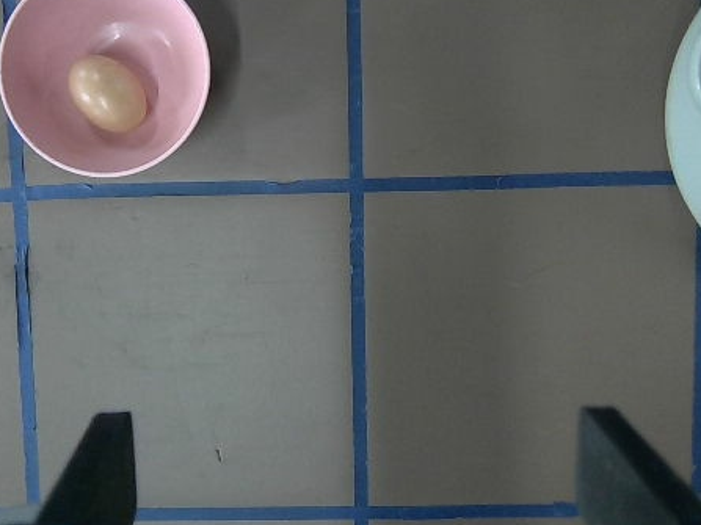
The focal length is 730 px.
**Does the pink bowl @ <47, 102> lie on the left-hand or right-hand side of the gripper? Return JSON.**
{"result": "left"}

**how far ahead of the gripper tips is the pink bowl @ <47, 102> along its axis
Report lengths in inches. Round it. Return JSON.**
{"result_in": 13}

